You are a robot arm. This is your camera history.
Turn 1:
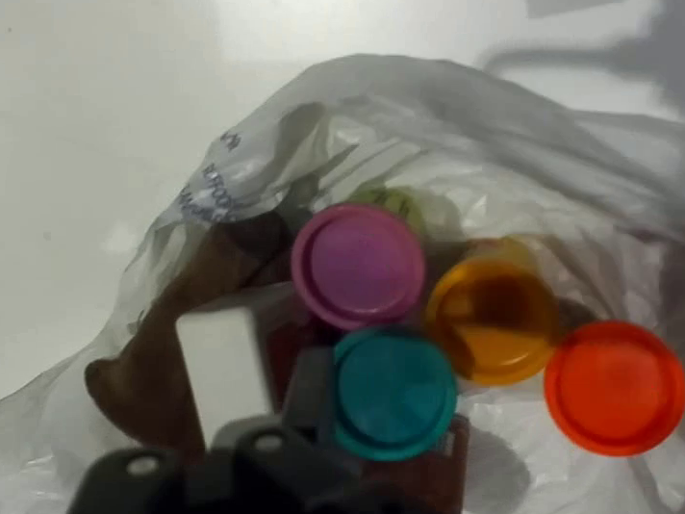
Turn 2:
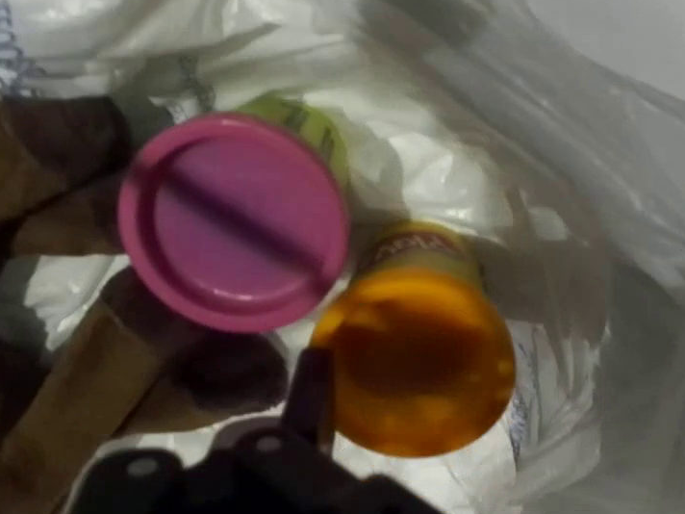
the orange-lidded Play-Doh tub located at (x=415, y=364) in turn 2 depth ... 168 millimeters
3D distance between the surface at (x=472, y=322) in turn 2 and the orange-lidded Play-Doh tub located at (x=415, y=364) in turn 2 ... 18 millimeters
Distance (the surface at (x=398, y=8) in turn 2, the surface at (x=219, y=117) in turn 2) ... 43 millimeters
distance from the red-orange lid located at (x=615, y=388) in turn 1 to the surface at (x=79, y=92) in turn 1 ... 259 millimeters
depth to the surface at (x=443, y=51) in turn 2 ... 136 millimeters
